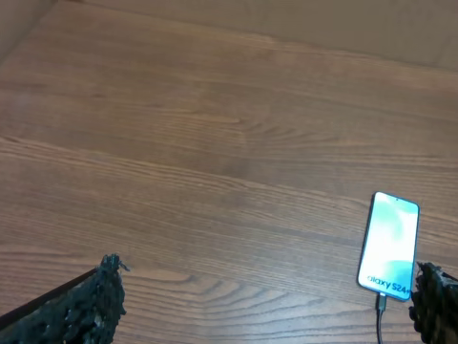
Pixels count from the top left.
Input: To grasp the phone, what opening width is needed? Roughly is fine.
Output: 0.08 meters
